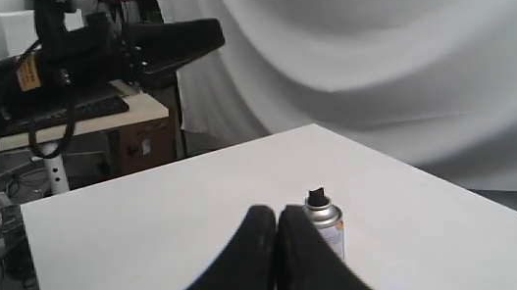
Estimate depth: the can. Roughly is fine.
22 inches

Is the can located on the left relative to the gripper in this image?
no

